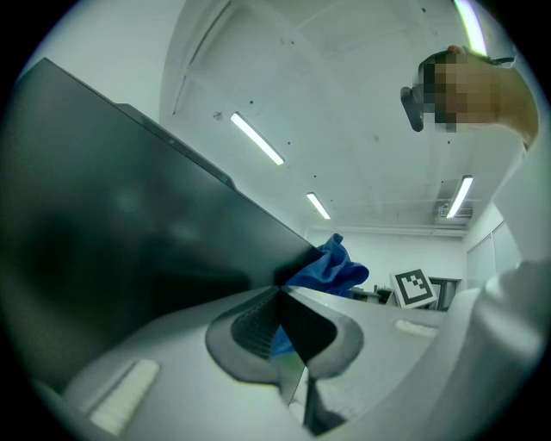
How far is the point at (204, 206) from where the picture was taken? roughly 0.3ft
Need depth of the point at (349, 247) from the camera. roughly 11.2ft
Is the point at (233, 213) out past 0.2ft from the camera? yep
What's the range from the camera to the point at (362, 134)? roughly 5.6ft
